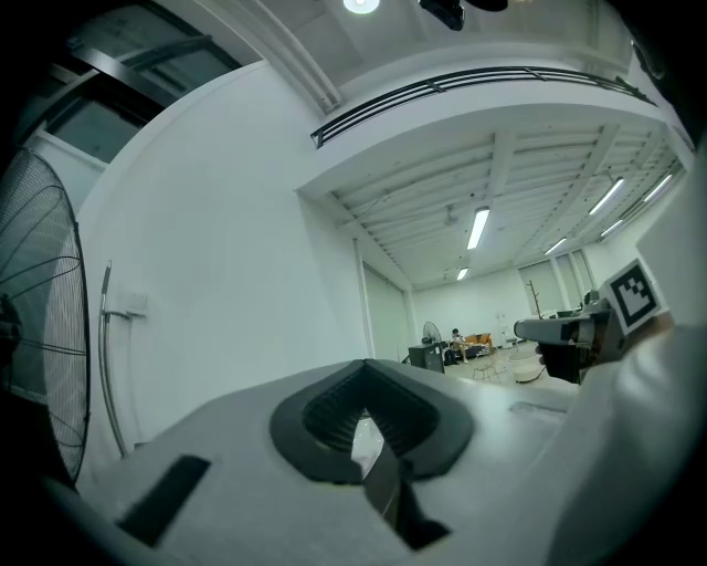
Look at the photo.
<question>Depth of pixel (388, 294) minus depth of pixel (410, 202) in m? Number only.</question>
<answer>1.78</answer>
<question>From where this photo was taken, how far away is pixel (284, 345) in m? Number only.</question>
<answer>0.92</answer>
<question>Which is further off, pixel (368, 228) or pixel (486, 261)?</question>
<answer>pixel (486, 261)</answer>
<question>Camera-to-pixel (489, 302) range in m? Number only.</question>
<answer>4.51</answer>
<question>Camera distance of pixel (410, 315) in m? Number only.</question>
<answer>5.18</answer>
